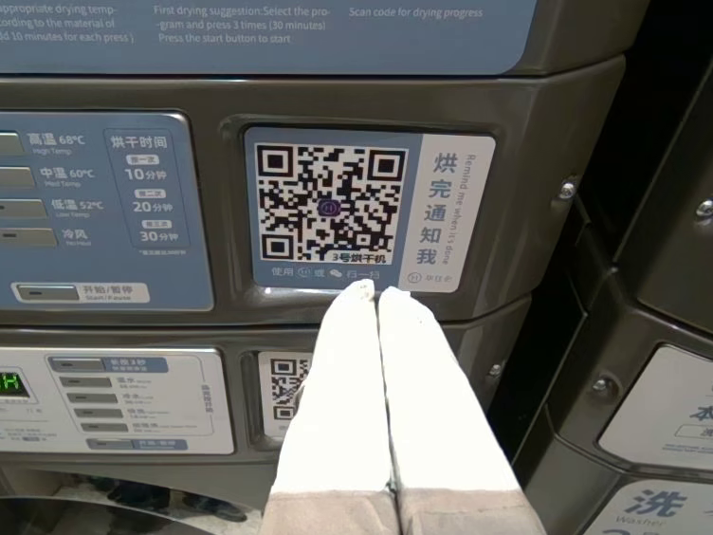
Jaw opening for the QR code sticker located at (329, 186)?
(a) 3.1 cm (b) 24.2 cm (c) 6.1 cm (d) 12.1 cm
c
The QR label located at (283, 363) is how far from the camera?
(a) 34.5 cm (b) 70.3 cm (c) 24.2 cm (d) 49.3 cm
a
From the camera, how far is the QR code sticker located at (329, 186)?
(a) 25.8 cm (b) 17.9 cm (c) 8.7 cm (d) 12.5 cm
a
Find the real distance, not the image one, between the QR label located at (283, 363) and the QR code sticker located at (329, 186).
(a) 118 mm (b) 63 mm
a
